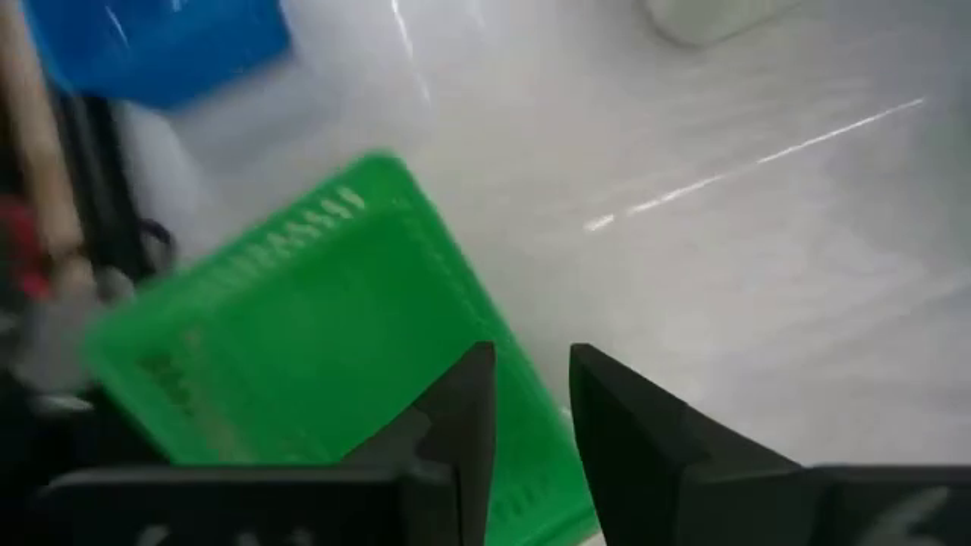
Side of the blue basket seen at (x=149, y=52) with respect to the end effector: left or right?
left
remaining end effector advance to the blue basket, in centimeters? Number only.
16.5
I'm the arm. In my wrist camera, how far is the blue basket above or below where I'm pointing, in centimeters?
up by 7.8
